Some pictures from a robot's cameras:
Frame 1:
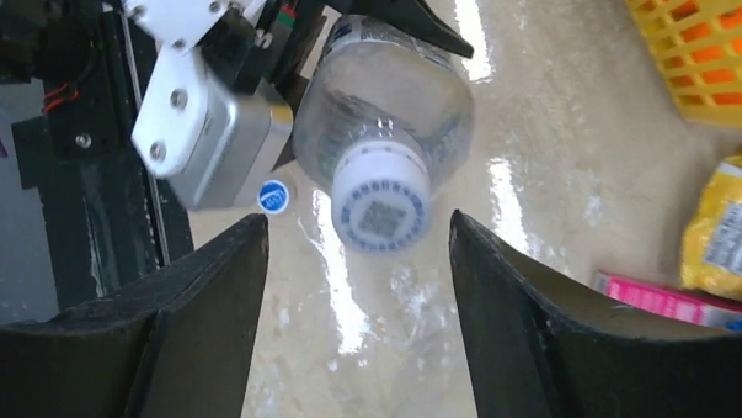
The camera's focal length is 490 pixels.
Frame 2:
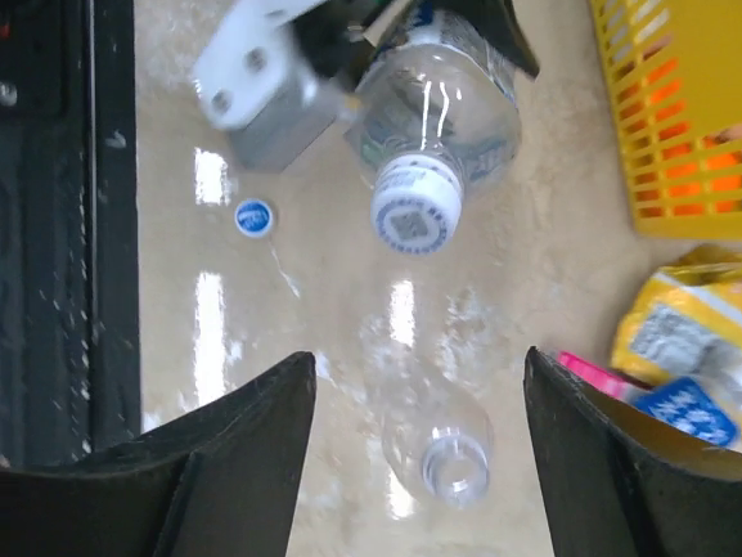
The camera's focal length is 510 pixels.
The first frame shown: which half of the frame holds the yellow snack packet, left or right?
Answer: Right
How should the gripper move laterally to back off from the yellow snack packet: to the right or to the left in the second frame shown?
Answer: Left
